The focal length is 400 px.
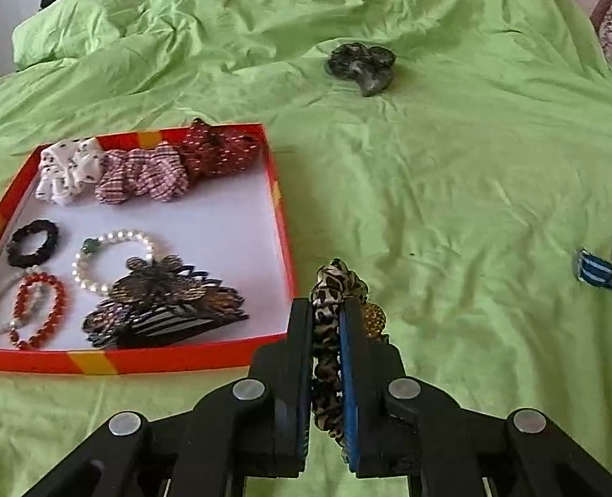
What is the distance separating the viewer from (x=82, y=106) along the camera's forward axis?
0.50 metres

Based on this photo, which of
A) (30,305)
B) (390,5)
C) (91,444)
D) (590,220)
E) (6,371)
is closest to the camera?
(91,444)

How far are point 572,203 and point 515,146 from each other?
4.52 inches

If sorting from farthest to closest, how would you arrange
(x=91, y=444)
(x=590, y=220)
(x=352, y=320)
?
(x=590, y=220) → (x=352, y=320) → (x=91, y=444)

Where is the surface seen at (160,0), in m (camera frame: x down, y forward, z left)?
(-0.424, 0.572, 0.263)

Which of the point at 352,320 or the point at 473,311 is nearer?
the point at 352,320

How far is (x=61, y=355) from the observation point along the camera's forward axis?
204 millimetres

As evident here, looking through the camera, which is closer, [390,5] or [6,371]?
[6,371]

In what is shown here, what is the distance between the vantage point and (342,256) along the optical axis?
305 millimetres

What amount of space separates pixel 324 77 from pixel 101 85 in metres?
0.34

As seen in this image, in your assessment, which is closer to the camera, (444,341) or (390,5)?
(444,341)

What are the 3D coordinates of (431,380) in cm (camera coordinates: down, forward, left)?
(7.9, 21.9, -7.1)

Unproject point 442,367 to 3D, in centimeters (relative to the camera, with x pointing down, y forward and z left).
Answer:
(7.3, 22.6, -8.1)

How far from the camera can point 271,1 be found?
22.27 inches

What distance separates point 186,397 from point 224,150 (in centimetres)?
22.9

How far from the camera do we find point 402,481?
6.97 inches

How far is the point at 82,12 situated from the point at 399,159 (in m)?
0.61

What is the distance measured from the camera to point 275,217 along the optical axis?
321mm

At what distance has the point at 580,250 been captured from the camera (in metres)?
0.30

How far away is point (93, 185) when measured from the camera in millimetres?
356

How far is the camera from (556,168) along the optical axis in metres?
0.39

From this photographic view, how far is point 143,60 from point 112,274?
425mm
